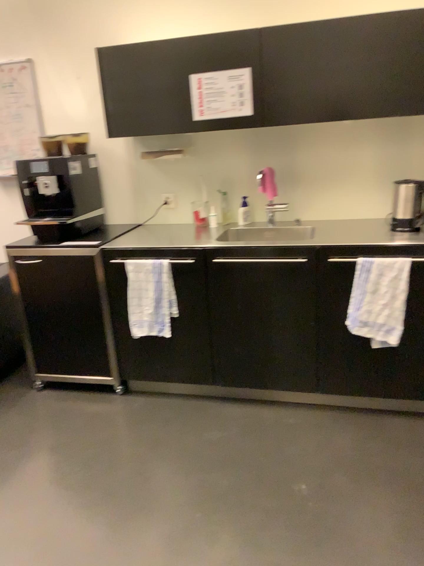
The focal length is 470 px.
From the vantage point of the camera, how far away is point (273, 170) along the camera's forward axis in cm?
274

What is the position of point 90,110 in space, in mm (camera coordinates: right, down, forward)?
(-741, -1021, 2879)

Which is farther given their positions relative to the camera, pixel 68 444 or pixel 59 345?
pixel 59 345

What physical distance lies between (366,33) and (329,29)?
6.6 inches

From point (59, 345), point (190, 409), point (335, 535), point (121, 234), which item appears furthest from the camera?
point (121, 234)

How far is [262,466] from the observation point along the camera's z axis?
2074 mm

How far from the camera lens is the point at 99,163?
116 inches

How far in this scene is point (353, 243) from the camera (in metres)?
2.67

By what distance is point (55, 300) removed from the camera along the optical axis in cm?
266

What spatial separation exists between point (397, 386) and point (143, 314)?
1.33 metres

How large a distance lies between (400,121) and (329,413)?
1.59 meters

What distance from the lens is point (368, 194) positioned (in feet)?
8.68

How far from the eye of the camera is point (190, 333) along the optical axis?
2.50 m

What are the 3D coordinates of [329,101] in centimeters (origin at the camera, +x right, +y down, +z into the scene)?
(56, -83, 223)

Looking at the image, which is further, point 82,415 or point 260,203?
point 260,203

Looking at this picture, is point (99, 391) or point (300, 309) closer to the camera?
point (300, 309)

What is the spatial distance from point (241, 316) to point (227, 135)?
1.09 m

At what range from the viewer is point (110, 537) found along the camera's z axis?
176 centimetres

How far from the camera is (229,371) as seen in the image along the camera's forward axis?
251 centimetres

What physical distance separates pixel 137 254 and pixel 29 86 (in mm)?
1411

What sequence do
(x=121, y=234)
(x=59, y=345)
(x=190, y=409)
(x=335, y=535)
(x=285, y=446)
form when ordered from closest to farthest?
(x=335, y=535) → (x=285, y=446) → (x=190, y=409) → (x=59, y=345) → (x=121, y=234)

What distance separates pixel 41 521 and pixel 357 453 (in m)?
1.37

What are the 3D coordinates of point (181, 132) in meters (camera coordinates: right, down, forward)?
(-0.16, -0.79, 2.56)
